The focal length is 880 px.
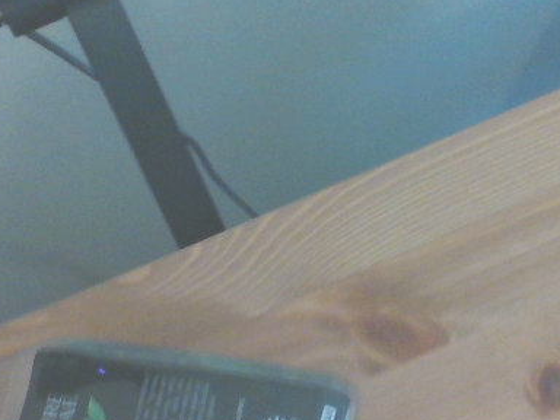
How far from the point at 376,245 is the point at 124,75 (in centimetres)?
16.4

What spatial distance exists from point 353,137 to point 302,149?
65 mm

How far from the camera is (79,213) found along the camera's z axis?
34.55 inches

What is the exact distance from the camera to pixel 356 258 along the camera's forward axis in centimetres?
37.4

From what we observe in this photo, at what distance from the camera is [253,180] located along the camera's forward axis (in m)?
0.958

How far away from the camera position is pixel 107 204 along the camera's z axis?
889 mm

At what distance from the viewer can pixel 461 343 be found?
353mm

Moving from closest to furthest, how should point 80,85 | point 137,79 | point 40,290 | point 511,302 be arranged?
point 511,302 → point 137,79 → point 80,85 → point 40,290

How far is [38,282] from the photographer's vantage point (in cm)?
93.7

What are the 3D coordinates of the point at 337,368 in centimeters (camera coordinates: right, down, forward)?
(2.3, 6.3, 34.9)

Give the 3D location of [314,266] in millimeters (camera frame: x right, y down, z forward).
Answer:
(15, 24, 374)

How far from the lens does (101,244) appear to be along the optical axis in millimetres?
937

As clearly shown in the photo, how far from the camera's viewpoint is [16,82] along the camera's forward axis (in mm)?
705

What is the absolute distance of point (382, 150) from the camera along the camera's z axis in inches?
40.80

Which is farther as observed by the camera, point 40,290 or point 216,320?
point 40,290

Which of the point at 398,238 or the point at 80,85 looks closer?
the point at 398,238

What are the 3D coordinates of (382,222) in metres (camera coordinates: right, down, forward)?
(0.044, 0.005, 0.382)

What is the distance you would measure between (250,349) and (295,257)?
0.151 feet

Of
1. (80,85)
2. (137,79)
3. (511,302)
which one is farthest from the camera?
(80,85)

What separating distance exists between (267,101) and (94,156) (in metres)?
0.175

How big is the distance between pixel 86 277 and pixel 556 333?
0.703 meters

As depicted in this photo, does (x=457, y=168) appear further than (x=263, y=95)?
No

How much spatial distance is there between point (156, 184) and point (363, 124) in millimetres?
536
